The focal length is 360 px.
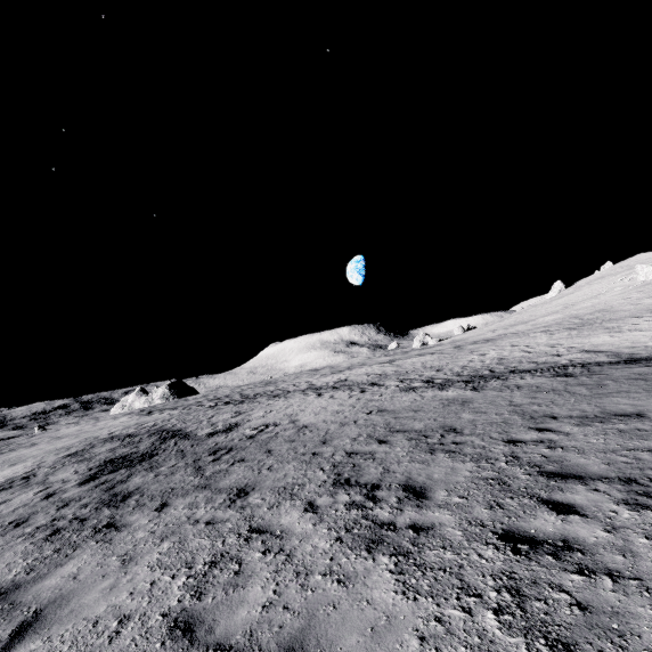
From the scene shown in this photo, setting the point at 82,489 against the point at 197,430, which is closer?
the point at 82,489

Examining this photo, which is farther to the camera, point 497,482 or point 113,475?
point 113,475

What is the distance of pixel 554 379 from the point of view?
1508 cm

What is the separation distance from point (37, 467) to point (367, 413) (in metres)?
17.6

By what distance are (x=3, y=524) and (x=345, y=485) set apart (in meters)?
9.45

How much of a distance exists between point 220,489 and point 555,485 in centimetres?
734

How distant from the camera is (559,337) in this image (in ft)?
97.2

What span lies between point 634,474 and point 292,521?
5.56 metres

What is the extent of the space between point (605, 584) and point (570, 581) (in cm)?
30

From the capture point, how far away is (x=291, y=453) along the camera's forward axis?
11.5m

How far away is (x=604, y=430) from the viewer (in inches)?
304

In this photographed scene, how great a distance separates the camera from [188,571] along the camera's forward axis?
18.1ft

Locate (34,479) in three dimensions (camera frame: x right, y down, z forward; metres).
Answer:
(-12.48, 6.61, 16.37)

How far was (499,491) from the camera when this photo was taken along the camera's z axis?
19.4ft

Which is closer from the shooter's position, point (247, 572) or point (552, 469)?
point (247, 572)

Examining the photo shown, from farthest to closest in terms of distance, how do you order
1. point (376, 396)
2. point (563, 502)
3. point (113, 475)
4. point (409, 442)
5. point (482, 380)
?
point (376, 396)
point (482, 380)
point (113, 475)
point (409, 442)
point (563, 502)

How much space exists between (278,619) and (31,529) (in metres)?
8.54

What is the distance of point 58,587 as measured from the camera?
5.90 metres

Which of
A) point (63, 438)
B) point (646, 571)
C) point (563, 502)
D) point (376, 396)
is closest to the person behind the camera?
point (646, 571)

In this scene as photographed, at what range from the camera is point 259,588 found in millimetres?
4703

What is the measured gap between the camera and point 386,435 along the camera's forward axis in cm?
1121

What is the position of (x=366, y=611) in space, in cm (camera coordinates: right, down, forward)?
(43, 299, 388)

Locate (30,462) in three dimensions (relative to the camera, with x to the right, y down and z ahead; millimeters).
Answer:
(-17698, 8194, 22829)
